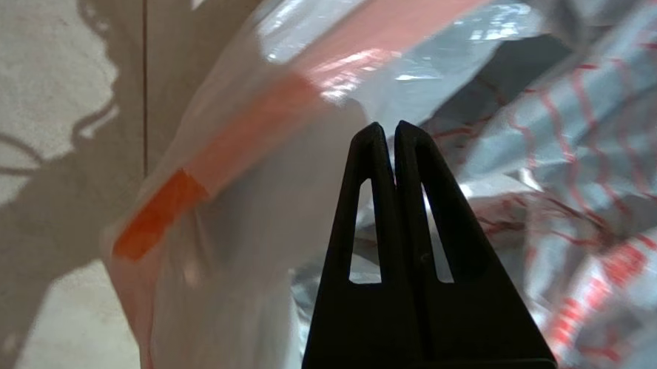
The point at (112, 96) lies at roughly 40 centimetres from the camera.
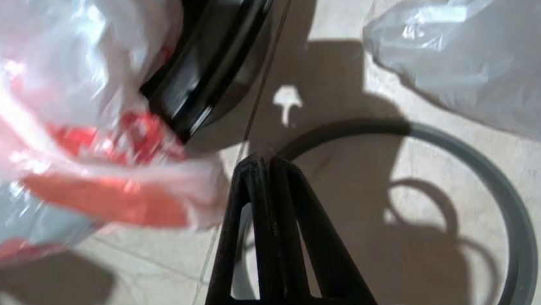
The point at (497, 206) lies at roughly 37 centimetres from the camera.
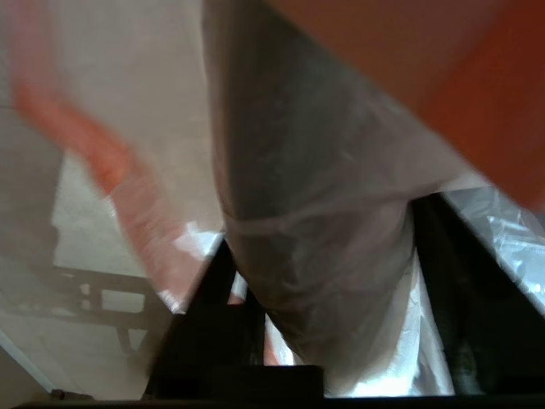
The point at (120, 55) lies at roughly 32 centimetres from the camera.
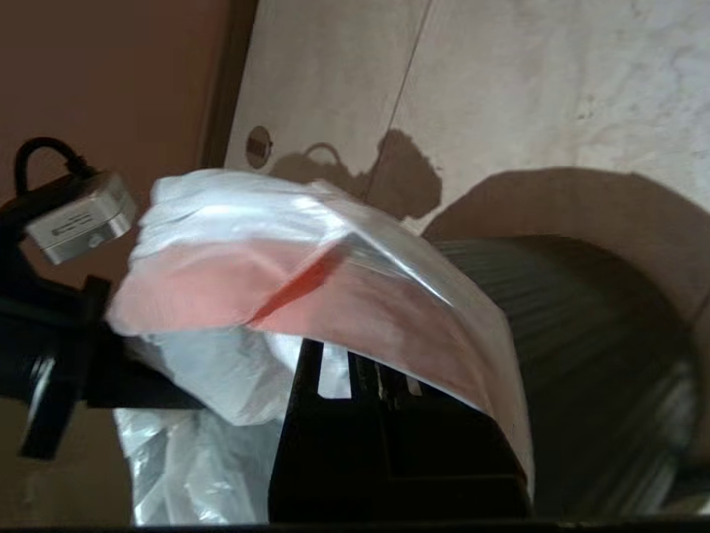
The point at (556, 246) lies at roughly 35 centimetres from the camera.
